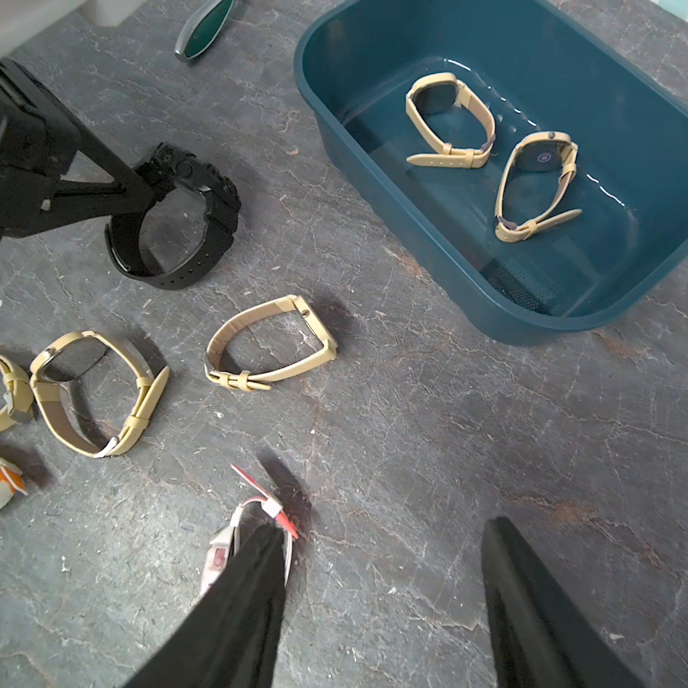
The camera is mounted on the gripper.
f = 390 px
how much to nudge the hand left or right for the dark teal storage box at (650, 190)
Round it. Right 17 cm
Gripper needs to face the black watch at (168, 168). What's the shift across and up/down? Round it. Left 13 cm and up 7 cm
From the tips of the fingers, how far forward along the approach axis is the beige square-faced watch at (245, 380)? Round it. About 12 cm
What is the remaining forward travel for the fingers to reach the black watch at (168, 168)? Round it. About 19 cm
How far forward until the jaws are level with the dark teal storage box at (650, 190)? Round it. About 20 cm
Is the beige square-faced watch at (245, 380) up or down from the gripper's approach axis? Down
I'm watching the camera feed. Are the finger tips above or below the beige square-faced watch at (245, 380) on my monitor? Below
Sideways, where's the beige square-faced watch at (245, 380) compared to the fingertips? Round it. Left 8 cm
